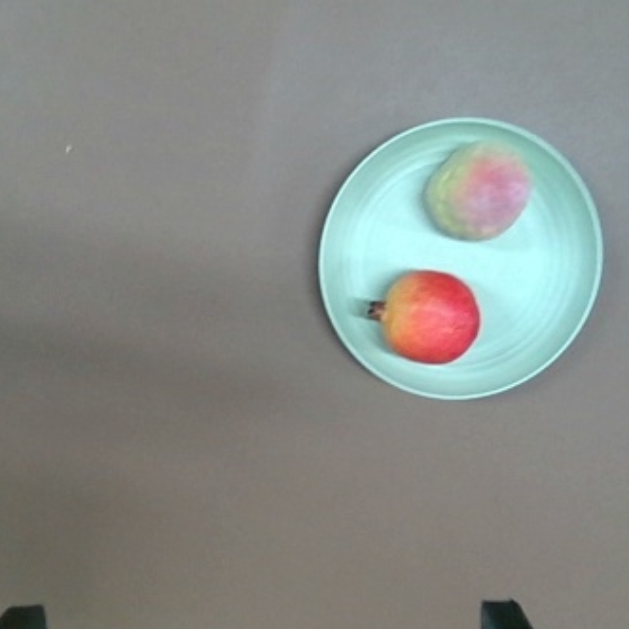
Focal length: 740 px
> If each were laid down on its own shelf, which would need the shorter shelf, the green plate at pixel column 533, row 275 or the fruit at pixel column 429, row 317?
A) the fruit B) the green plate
A
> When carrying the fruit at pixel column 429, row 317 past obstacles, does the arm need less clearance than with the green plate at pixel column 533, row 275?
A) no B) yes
B
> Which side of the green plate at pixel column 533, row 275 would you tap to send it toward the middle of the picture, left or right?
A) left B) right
B
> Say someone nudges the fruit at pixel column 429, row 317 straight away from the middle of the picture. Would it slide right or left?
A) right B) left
A
